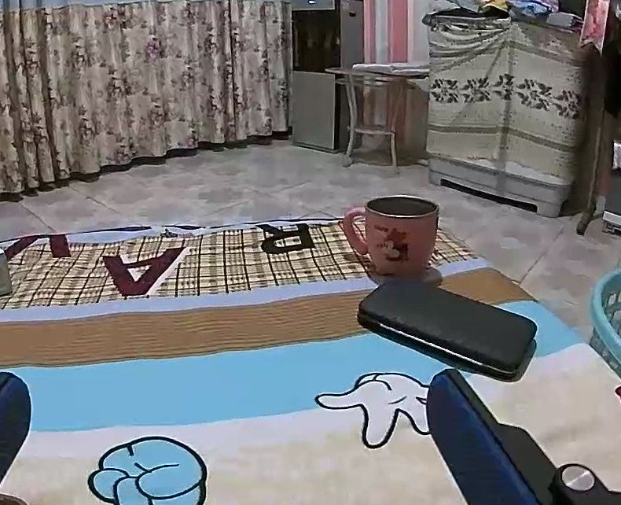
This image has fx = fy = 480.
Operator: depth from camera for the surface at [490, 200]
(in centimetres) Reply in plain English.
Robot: The surface at [490, 200] has a depth from the camera of 227.0 cm.
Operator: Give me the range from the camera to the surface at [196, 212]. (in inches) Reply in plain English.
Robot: The surface at [196, 212] appears at a camera distance of 79.2 in.
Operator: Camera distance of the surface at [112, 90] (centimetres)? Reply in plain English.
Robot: The estimated depth of the surface at [112, 90] from the camera is 237.4 cm.
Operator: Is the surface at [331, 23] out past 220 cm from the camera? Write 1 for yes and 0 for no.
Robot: 1
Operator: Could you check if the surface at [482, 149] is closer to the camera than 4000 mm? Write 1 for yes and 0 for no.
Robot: 1
